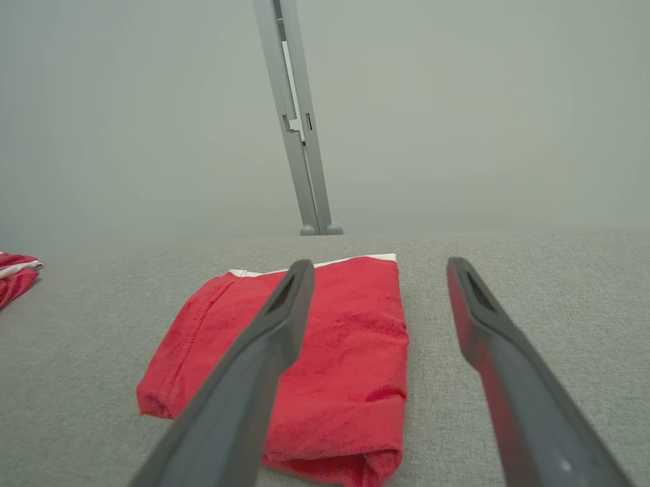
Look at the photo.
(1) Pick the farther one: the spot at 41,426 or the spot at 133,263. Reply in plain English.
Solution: Between the spot at 41,426 and the spot at 133,263, the more distant from the lens is the spot at 133,263.
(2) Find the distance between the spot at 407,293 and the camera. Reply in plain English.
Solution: Relative to the camera, the spot at 407,293 sits at a depth of 322 mm.
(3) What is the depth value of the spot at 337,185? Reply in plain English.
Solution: The range from the camera to the spot at 337,185 is 780 mm.
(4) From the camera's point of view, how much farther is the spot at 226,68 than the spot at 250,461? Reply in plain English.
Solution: Depth-wise, the spot at 226,68 exceeds the spot at 250,461 by 645 mm.
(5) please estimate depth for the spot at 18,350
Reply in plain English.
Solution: From the lens, the spot at 18,350 is about 351 mm away.
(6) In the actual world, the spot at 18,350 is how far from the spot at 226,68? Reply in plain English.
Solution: The straight-line distance between the spot at 18,350 and the spot at 226,68 is 596 mm.
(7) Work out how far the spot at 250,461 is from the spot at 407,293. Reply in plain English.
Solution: Straight-line distance, the spot at 250,461 to the spot at 407,293: 274 mm.
